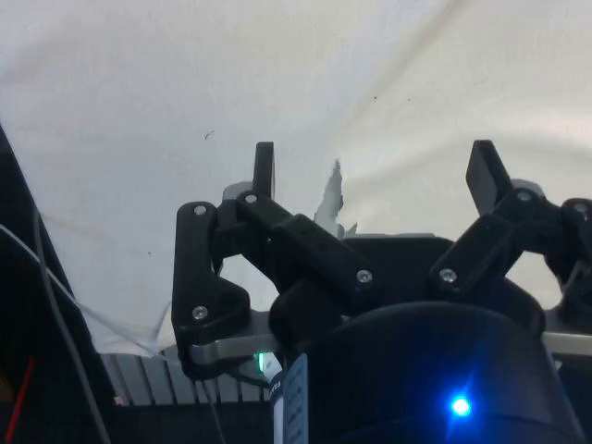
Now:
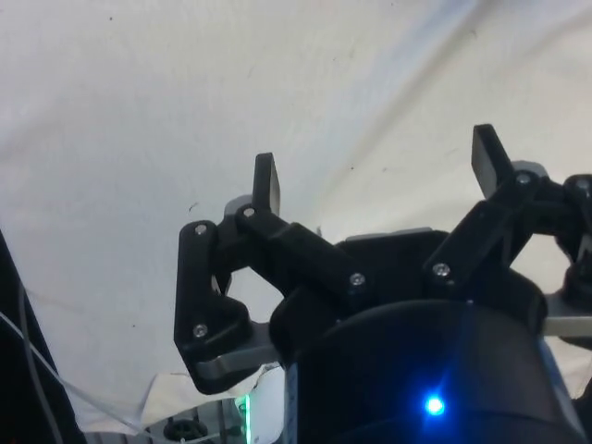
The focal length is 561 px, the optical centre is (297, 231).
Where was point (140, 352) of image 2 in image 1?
[155, 279]
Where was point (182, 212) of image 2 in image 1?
[198, 141]
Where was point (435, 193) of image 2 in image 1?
[459, 127]
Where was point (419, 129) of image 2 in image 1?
[448, 57]
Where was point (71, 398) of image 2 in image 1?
[88, 321]
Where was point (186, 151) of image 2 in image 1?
[202, 76]
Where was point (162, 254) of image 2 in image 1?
[177, 184]
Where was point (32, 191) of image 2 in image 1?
[45, 114]
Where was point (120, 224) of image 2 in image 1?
[135, 151]
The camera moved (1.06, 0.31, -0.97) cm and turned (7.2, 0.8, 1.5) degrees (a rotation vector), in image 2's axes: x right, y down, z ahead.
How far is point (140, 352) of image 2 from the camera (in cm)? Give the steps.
In image 1: (155, 279)
Lens distortion: small
Corrected for the turn = (155, 279) rotated by (-7.2, -0.8, -1.5) degrees = (146, 355)
Shift in x = 146 - 140 = 6 px, too small to triangulate
Estimated depth ≈ 79.2 cm
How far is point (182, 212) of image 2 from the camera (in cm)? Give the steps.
In image 1: (198, 141)
Lens distortion: small
Corrected for the turn = (198, 141) rotated by (-7.2, -0.8, -1.5) degrees = (190, 215)
Shift in x = 190 - 182 = 8 px, too small to triangulate
Estimated depth ≈ 65.3 cm
